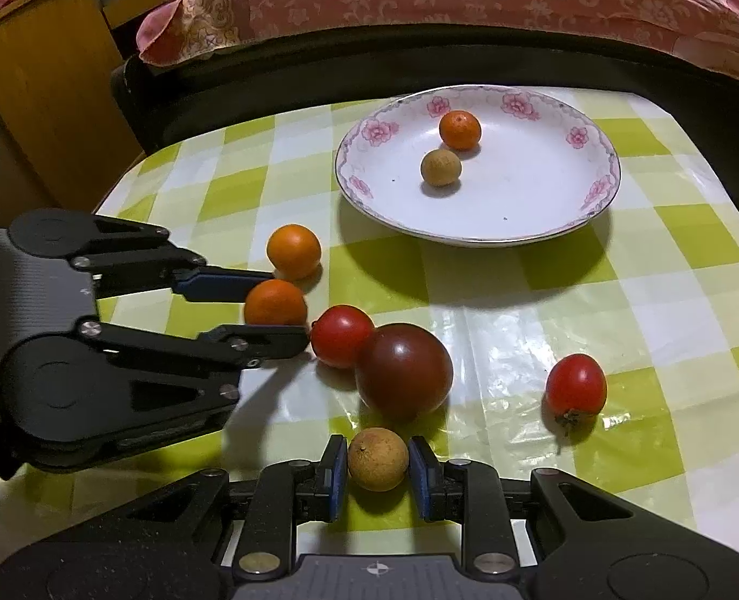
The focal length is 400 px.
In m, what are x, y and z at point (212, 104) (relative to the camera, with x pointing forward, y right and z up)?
(0.380, -0.171, 0.219)

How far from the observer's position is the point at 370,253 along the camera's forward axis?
246mm

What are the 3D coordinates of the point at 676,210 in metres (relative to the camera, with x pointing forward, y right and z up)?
(0.217, 0.213, 0.071)

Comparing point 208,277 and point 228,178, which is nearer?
point 208,277

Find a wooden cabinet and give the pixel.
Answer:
(48, 93)

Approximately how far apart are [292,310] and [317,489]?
11.4cm

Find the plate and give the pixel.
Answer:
(378, 217)

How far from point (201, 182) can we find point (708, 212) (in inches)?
16.51

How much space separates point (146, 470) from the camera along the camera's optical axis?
182 millimetres

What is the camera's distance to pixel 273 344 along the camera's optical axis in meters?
0.183

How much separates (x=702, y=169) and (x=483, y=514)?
1.108ft

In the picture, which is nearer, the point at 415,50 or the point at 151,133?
the point at 415,50

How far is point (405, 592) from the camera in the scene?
0.144 ft

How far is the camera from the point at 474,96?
0.953ft

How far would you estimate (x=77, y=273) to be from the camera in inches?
5.20

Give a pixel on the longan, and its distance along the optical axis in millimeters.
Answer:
[378, 466], 134 millimeters

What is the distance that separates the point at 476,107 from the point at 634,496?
29.3 cm

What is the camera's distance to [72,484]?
18.4 centimetres

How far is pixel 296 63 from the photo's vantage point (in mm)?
347

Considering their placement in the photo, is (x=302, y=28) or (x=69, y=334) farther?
(x=302, y=28)
